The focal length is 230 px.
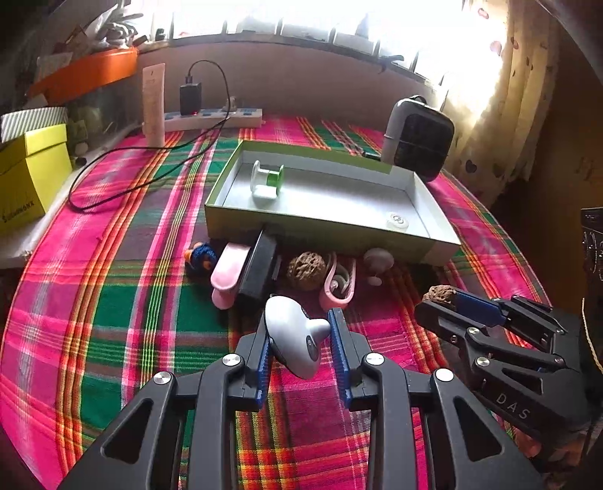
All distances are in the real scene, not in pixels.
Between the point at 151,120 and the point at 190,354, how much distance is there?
1.148ft

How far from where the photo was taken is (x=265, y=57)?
414 mm

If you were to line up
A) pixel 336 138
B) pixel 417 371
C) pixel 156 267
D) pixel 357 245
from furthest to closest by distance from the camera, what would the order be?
pixel 336 138 > pixel 357 245 > pixel 156 267 > pixel 417 371

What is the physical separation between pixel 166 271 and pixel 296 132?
14.73 inches

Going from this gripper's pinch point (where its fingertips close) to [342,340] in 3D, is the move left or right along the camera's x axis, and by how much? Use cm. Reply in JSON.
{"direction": "right", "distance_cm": 1.7}

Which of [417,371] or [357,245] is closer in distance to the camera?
[417,371]

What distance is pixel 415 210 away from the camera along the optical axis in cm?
28.4

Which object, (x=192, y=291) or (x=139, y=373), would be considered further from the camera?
(x=192, y=291)

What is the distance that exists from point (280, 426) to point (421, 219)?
27.6cm

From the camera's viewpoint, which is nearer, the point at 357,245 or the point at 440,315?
the point at 440,315

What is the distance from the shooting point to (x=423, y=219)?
26.6 centimetres

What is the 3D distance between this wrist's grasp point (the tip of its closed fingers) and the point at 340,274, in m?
0.058

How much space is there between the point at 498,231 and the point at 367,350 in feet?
1.389

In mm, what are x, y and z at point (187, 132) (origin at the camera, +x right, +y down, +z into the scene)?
(-218, -235, 360)

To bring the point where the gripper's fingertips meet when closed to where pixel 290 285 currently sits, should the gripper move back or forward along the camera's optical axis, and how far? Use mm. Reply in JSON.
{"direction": "forward", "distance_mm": 44}

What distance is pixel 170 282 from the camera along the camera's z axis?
0.156 m

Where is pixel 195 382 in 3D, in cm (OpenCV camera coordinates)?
(-3.9, 4.6, 6.9)

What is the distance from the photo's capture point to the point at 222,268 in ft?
0.476

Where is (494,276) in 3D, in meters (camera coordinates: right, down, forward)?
(0.257, 0.027, 0.229)

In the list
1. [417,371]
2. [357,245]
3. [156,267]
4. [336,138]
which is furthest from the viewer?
[336,138]

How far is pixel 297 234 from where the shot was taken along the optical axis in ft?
0.614

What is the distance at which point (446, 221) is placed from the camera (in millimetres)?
218

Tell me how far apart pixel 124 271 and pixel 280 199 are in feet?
0.558

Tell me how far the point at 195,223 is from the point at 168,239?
0.031m

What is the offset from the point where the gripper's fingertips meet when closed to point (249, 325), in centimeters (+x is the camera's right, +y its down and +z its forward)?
(-3.5, 1.2, 1.7)

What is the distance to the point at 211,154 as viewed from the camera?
11.74 inches

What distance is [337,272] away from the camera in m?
0.176
